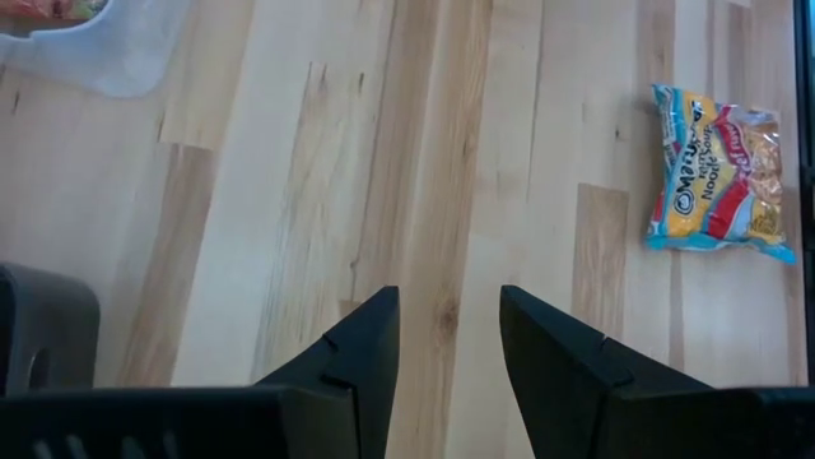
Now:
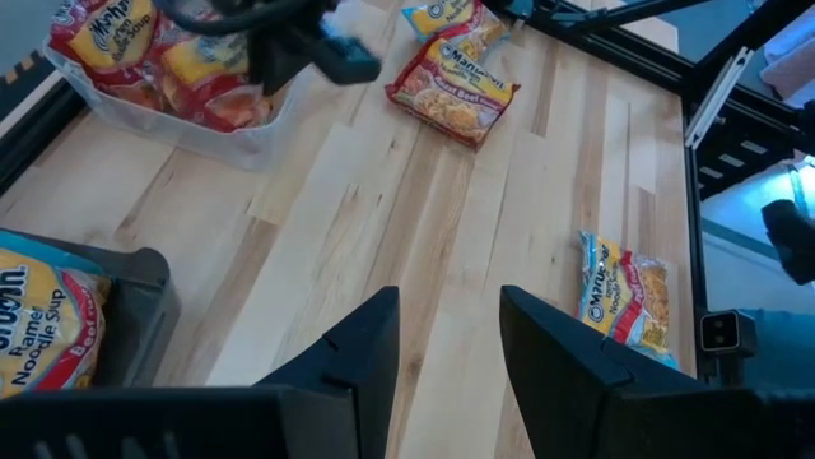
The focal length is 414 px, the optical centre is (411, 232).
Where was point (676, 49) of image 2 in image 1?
out of view
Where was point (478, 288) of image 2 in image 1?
[520, 193]
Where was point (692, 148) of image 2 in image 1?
out of view
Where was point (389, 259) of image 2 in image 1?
[390, 172]
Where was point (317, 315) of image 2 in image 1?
[303, 273]
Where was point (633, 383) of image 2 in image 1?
on the gripper
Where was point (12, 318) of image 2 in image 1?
out of view
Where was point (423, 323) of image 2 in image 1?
[452, 255]
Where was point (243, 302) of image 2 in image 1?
[191, 276]
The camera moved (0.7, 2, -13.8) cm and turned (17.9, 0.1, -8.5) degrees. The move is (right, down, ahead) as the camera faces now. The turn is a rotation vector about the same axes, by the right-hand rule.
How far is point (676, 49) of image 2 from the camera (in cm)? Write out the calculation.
Match in image 1: out of view, so can't triangulate
Depth ≈ 73.5 cm
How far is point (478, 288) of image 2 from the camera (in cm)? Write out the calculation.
Match in image 1: (520, 193)
Lens distortion: small
Without the rotation = (520, 193) rotated by (-17.9, -0.1, 8.5) degrees = (517, 341)
Shift in y = 341 − 288 = 53 px
Pixels from centre = 341 − 232 = 109 px
Depth = (focal length × move down − pixels from centre × move ahead) / shift = (414 × 2 − 109 × (-13.8)) / 53 = (828 − (-1504.2)) / 53 = 2332.2 / 53 = 44.0 cm
